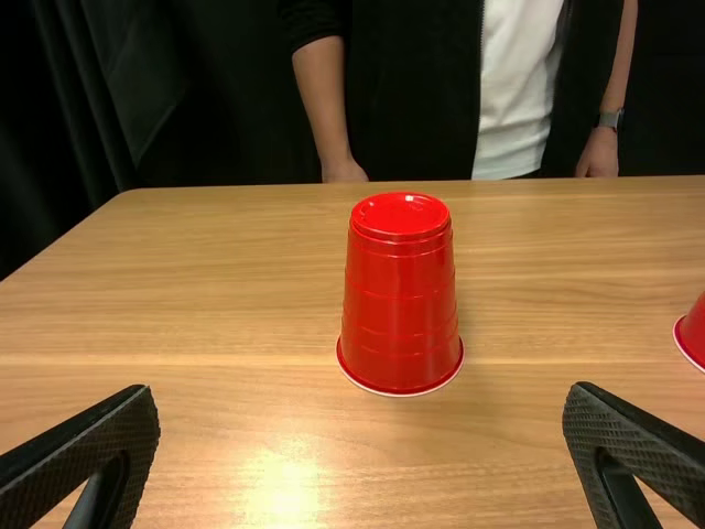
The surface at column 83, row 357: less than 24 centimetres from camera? nope
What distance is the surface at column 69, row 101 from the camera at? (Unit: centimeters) 64.2 centimetres
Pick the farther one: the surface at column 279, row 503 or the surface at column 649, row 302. the surface at column 649, row 302
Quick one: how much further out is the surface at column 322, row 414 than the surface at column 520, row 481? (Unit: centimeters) 4.5 centimetres
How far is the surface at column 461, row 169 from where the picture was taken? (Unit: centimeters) 64.9 centimetres
